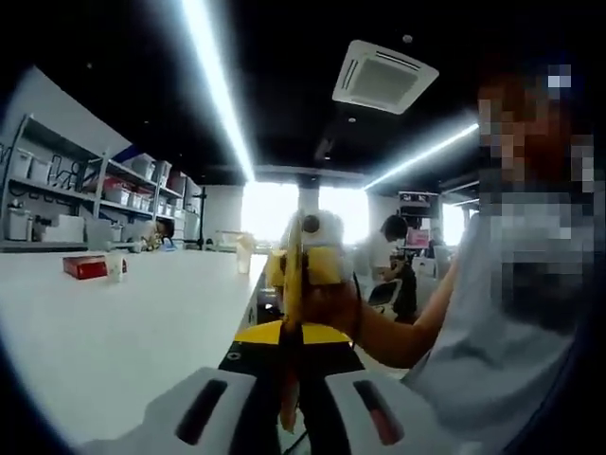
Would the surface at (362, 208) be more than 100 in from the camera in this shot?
Yes.
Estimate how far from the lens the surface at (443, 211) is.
I'd estimate 471.1 cm.
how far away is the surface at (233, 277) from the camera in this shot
Looks like 80.5 cm.
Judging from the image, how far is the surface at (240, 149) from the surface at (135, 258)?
roughly 310.2 cm
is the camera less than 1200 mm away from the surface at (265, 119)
No.
